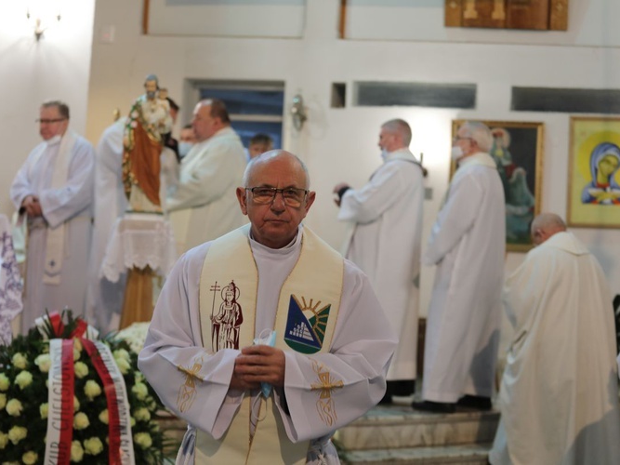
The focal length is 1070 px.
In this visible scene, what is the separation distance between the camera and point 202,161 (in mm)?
9327

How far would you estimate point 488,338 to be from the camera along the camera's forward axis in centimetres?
860

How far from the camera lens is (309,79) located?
39.8 feet

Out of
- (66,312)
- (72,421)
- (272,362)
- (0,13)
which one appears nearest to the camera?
(272,362)

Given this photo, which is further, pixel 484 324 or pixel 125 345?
pixel 484 324

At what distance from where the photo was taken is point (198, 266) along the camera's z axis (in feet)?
13.0

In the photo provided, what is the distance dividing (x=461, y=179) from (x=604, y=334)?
173 cm

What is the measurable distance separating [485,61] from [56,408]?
7.82 meters

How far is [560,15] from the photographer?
1178cm

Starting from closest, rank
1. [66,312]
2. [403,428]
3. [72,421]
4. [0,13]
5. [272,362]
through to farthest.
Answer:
[272,362], [72,421], [66,312], [403,428], [0,13]

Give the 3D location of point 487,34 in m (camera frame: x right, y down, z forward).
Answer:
(1.98, -2.20, 11.94)

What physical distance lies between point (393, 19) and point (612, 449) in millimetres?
6384

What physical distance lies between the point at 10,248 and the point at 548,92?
6671 mm

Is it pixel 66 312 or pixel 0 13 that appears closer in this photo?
pixel 66 312

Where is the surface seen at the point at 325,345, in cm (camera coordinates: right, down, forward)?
(6, 41, 386)

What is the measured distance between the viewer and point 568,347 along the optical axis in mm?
7303

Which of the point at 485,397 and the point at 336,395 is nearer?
the point at 336,395

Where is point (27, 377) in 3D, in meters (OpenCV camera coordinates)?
(-1.43, 0.73, 5.40)

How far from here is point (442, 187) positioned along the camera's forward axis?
11914mm

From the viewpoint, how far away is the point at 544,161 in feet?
38.8

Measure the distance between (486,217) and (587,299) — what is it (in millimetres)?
1299

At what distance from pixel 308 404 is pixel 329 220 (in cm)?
846

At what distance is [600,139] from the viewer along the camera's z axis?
11.8 metres
